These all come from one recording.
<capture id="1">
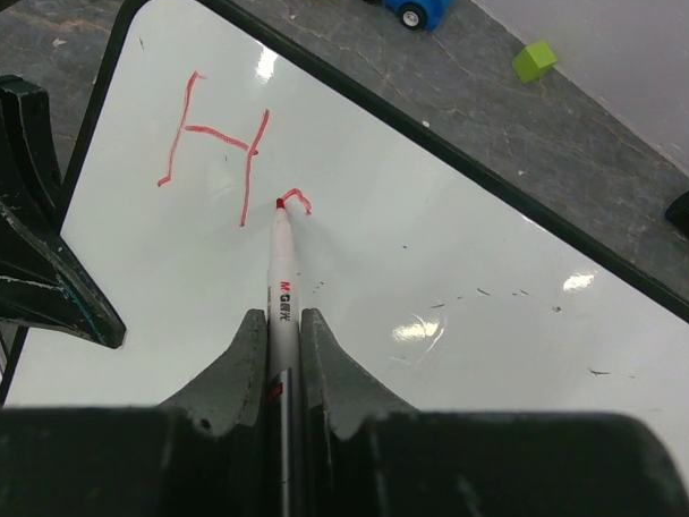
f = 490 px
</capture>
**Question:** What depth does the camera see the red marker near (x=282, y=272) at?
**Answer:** 15.3 cm

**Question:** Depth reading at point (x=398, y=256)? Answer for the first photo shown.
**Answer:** 18.8 cm

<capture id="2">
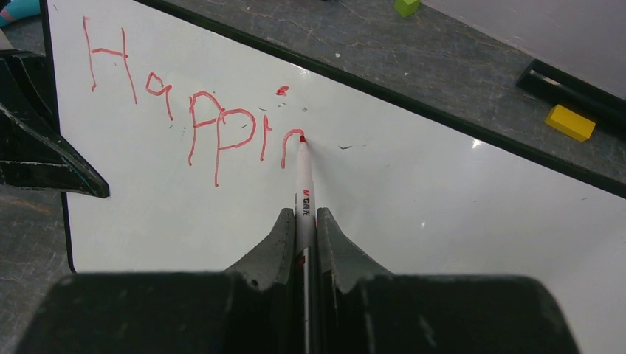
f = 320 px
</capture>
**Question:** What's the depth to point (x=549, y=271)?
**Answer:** 17.1 cm

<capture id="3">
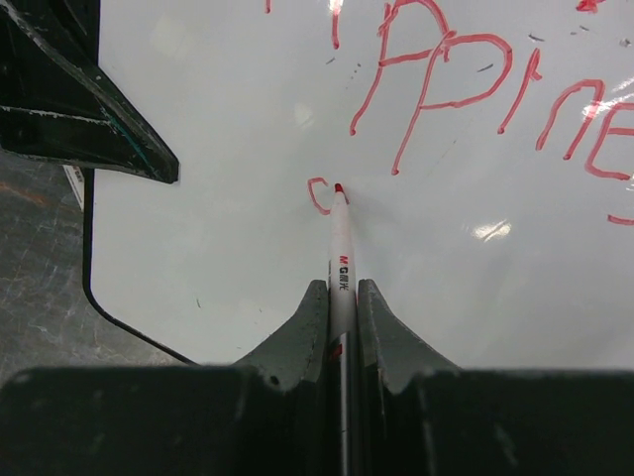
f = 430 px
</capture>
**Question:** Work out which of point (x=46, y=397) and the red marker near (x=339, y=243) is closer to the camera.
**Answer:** point (x=46, y=397)

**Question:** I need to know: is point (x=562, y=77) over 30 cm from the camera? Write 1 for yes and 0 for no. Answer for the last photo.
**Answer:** 0

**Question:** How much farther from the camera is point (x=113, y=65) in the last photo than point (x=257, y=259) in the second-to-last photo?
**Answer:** 11.4 cm

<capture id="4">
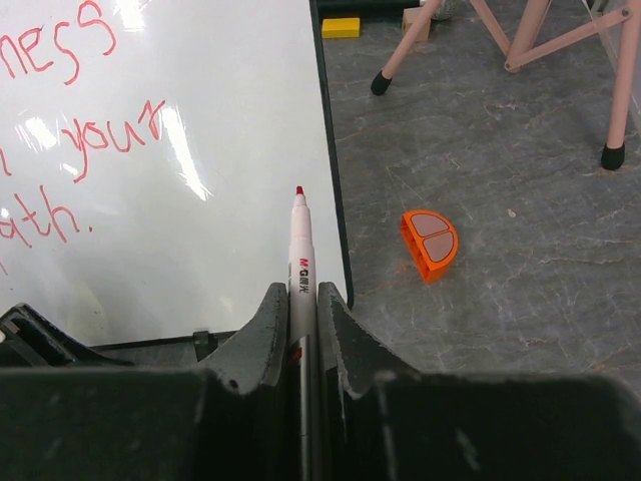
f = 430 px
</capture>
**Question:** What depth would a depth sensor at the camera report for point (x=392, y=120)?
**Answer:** 51.0 cm

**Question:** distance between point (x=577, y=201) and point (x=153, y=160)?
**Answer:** 40.3 cm

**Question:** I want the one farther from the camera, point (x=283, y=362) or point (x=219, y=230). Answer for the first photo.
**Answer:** point (x=219, y=230)

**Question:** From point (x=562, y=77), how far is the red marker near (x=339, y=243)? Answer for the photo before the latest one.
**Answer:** 9.6 cm

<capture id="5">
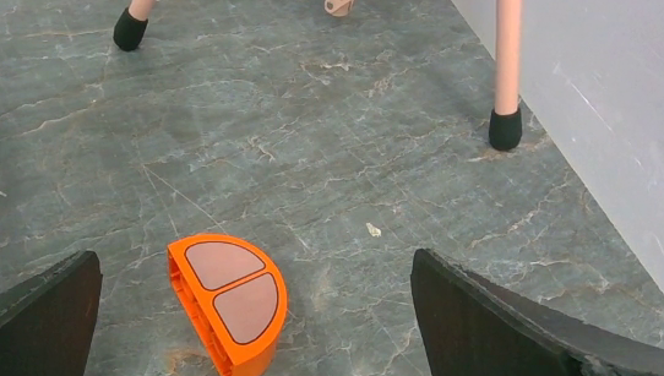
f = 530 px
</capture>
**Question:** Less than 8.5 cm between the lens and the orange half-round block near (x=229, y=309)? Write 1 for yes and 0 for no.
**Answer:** 0

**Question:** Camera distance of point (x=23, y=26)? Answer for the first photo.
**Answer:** 38.2 cm

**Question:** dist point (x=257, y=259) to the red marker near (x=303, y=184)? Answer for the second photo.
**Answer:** 7.2 cm

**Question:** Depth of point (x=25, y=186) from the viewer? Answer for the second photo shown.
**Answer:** 25.7 cm

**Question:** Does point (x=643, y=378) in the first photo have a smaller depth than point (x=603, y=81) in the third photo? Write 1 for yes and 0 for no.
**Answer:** 0

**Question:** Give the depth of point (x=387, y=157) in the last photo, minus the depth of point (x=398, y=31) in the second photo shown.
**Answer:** -12.2 cm

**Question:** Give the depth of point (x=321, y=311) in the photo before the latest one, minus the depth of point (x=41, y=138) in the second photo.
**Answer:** -11.3 cm

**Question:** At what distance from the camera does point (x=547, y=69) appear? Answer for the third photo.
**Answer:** 13.8 cm

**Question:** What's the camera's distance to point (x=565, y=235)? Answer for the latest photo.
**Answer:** 32.2 cm

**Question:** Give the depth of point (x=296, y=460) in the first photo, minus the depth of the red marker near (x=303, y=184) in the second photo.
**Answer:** -6.3 cm

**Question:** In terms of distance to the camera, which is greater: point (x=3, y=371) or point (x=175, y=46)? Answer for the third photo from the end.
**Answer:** point (x=3, y=371)

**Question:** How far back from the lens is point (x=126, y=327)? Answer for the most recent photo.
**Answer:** 22.9 cm

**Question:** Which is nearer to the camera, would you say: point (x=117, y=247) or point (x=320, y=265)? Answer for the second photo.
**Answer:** point (x=320, y=265)

